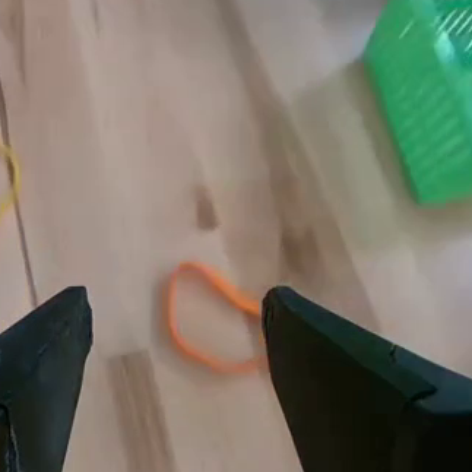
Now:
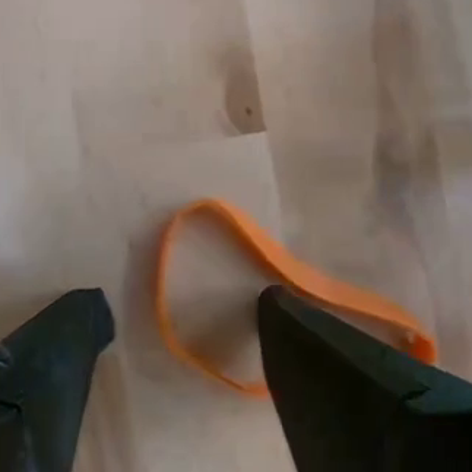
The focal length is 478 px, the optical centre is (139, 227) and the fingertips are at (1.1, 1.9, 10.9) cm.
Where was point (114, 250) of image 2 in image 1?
[144, 297]
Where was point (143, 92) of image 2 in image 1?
[154, 211]
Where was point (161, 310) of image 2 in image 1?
[173, 330]
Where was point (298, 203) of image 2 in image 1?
[241, 267]
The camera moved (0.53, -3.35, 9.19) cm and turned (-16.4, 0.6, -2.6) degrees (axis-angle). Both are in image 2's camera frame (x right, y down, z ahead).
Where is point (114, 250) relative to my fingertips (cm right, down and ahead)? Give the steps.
In image 1: (144, 297)
Lens distortion: small
Without the rotation = (144, 297) rotated by (16.4, -0.6, 2.6) degrees = (139, 159)
Shift in y = 159 - 250 = -91 px
Pixels from centre = 159 - 227 = -68 px
Depth = (focal length × move down - pixels from centre × move ahead) / shift = (478 × (-3.35) - (-68) × 9.19) / (-91) = (-1601.3 - (-624.92)) / (-91) = -976.38 / (-91) = 10.7 cm
Right of the camera = (x - centre x) × depth / focal length = (114 - 139) × 10.7 / 478 = -0.6 cm
Down from the camera = (y - centre y) × depth / focal length = (250 - 227) × 10.7 / 478 = 0.5 cm
Offset = (right, down, depth) - fingertips = (-0.6, 0.5, 10.7) - (1.1, 1.9, 10.9) = (-1.7, -1.4, -0.2) cm
Between the fingers? maybe
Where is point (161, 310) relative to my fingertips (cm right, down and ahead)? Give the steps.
In image 1: (173, 330)
Lens distortion: small
Without the rotation = (173, 330) rotated by (16.4, -0.6, 2.6) degrees = (166, 193)
Shift in y = 193 - 310 = -117 px
Pixels from centre = 193 - 227 = -34 px
Depth = (focal length × move down - pixels from centre × move ahead) / shift = (478 × (-3.35) - (-34) × 9.19) / (-117) = (-1601.3 - (-312.46)) / (-117) = -1288.84 / (-117) = 11.0 cm
Right of the camera = (x - centre x) × depth / focal length = (161 - 139) × 11.0 / 478 = 0.5 cm
Down from the camera = (y - centre y) × depth / focal length = (310 - 227) × 11.0 / 478 = 1.9 cm
Offset = (right, down, depth) - fingertips = (0.5, 1.9, 11.0) - (1.1, 1.9, 10.9) = (-0.6, 0.0, 0.1) cm
Between the fingers? yes
